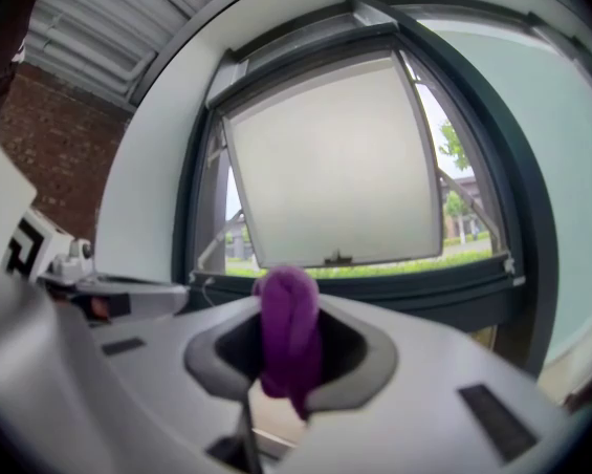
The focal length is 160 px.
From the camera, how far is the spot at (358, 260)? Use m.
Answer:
Roughly 0.586 m.
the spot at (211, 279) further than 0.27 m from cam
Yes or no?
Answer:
Yes.
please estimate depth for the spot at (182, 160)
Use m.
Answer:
Roughly 0.486 m.
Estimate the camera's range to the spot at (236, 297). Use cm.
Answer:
Roughly 34.6 cm.
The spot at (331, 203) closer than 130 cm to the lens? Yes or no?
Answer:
Yes.
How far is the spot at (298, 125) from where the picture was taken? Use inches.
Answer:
Roughly 20.3 in.
